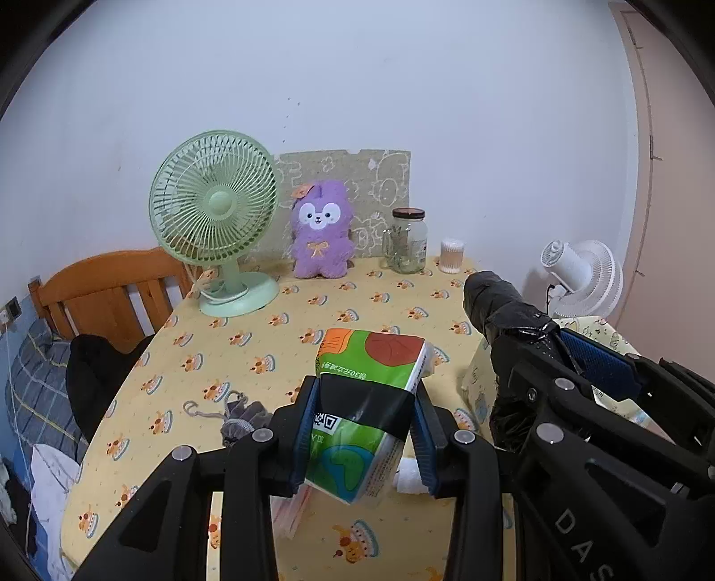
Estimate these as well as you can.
Now determine: the purple plush or the green tissue pack, which is farther from the camera? Use a full sentence. Answer: Measured from the camera, the farther of the purple plush and the green tissue pack is the purple plush.
What distance is the cotton swab tub from the camera at? Answer in cm. Use a full sentence. Answer: In this image, the depth of the cotton swab tub is roughly 60.5 centimetres.
Grasp planning: width of the purple plush? Answer in cm. Use a full sentence. Answer: The real width of the purple plush is roughly 12.6 centimetres.
Which is closer to where the photo was taken from, the grey drawstring pouch or the green desk fan? Use a full sentence. Answer: Measured from the camera, the closer of the grey drawstring pouch and the green desk fan is the grey drawstring pouch.
Checking: how far is the yellow tablecloth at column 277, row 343 from my camera right now? Answer in cm. Use a full sentence. Answer: The yellow tablecloth is at a depth of 39.9 centimetres.
